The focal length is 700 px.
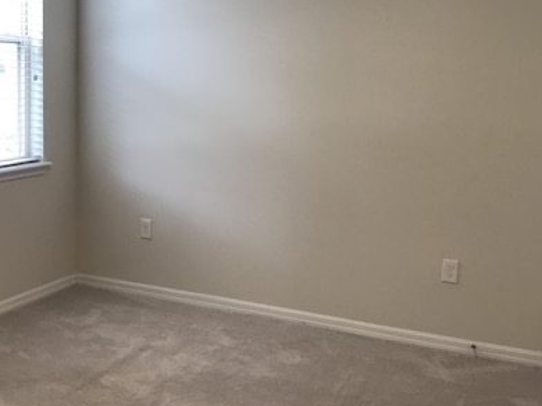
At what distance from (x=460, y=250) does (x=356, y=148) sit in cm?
75

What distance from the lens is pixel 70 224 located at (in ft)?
14.6

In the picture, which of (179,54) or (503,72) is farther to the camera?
(179,54)

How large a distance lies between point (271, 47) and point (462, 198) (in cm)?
129

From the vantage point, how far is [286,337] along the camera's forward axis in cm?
374

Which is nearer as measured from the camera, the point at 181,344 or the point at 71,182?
the point at 181,344

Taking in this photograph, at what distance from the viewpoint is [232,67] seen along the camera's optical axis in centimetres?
389

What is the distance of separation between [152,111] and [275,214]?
3.23 feet

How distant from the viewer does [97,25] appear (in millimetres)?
4216

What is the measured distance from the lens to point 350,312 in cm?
384

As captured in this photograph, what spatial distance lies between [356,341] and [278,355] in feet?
1.54

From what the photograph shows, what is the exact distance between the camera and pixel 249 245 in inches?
159

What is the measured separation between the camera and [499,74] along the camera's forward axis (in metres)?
3.36

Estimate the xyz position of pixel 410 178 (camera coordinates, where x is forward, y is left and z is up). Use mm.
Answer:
(3603, -720, 127)

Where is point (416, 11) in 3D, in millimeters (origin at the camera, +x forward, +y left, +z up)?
(3457, -730, 960)

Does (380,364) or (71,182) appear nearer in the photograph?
(380,364)

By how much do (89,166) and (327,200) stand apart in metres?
1.59

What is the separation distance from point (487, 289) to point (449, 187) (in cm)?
55

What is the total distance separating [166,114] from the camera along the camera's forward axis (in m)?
4.13

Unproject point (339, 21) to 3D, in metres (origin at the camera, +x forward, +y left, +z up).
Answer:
(3.61, -0.36, 0.95)

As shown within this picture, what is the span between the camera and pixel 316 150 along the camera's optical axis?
149 inches
